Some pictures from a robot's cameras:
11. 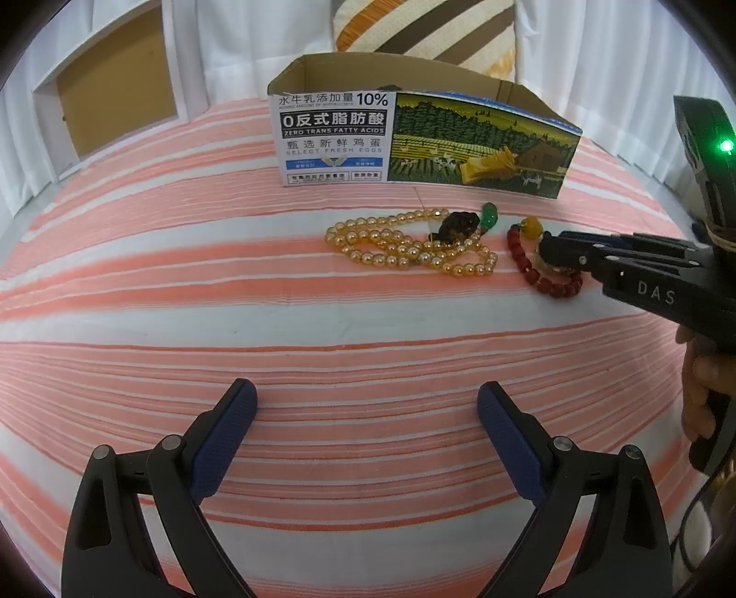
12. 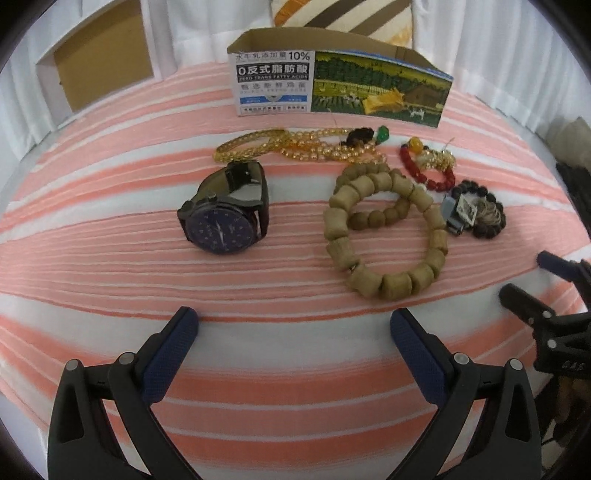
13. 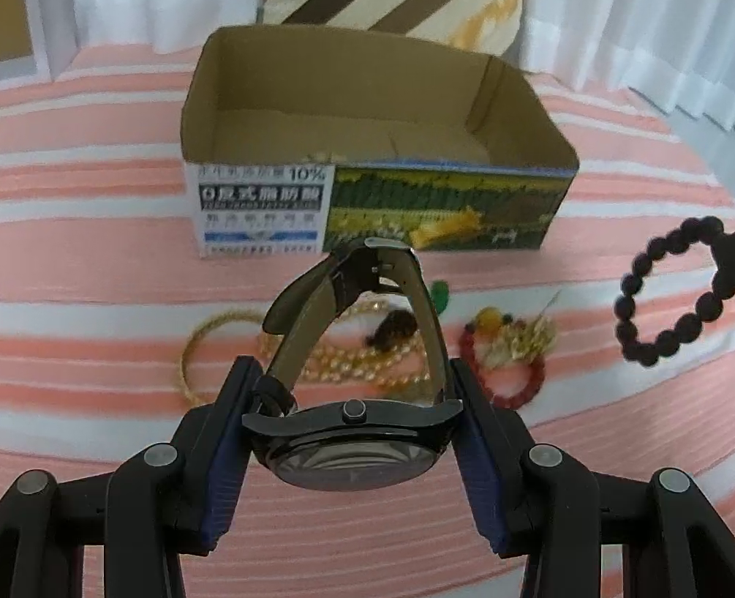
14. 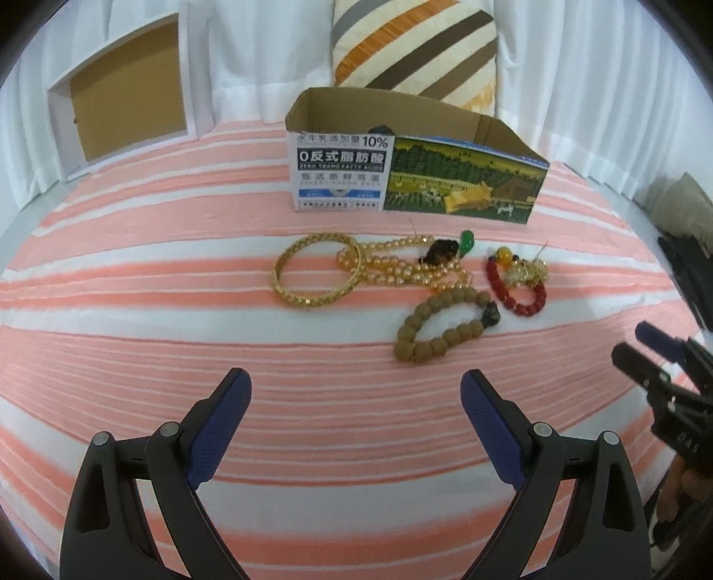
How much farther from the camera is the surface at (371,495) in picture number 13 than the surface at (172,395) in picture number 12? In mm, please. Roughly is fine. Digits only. 135
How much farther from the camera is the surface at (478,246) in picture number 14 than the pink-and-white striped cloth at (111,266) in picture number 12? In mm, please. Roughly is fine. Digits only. 118
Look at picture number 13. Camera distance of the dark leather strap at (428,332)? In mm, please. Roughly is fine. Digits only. 121
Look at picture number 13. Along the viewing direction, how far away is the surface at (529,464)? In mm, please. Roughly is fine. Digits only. 80
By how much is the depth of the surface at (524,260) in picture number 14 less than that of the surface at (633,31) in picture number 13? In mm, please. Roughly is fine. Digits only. 380
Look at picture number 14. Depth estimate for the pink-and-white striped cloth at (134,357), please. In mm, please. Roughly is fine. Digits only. 136
